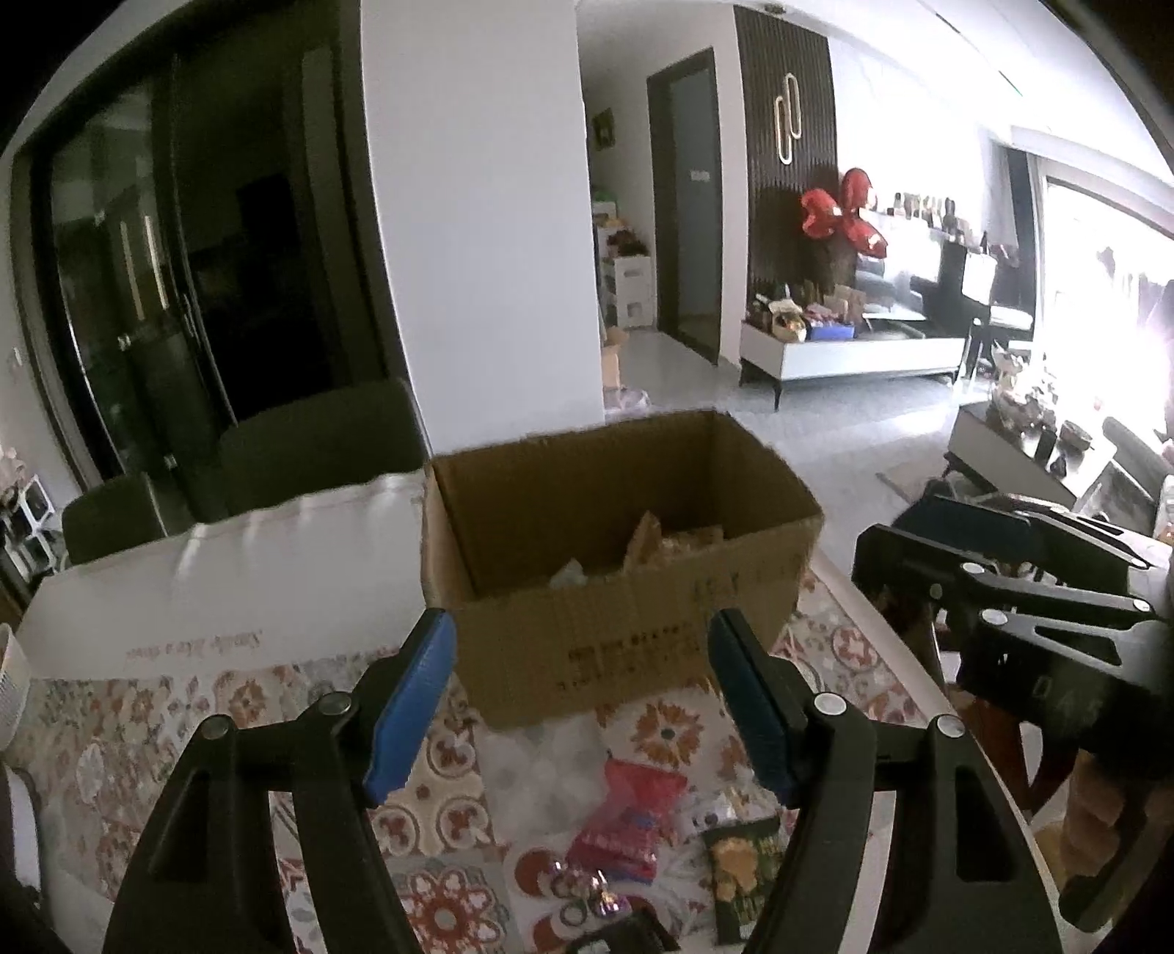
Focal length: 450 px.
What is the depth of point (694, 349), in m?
2.98
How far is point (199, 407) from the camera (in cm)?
112.4
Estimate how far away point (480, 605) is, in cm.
20.9
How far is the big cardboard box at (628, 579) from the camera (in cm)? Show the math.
Physical size ~ 19.9 cm
Endpoints: (597, 428), (651, 692)
Size in pixels = sqrt((651 - 597)**2 + (692 - 428)**2) = 269 px
Distance = focal length * physical size / size in pixels = 450 * 19.9 / 269 = 33.3 cm
